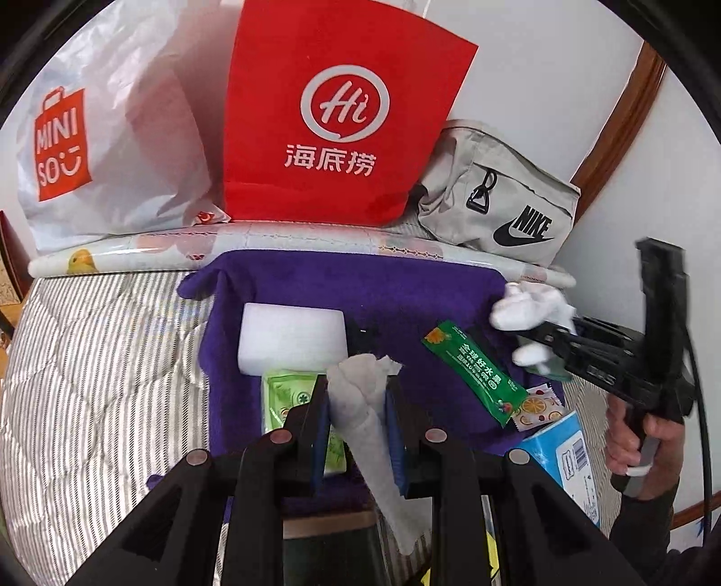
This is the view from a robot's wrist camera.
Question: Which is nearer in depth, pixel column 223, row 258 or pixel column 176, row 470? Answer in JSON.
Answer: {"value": "pixel column 176, row 470"}

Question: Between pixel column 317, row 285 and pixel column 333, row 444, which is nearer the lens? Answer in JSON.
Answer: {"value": "pixel column 333, row 444"}

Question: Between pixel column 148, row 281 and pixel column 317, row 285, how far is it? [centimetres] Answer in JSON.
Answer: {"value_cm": 17.5}

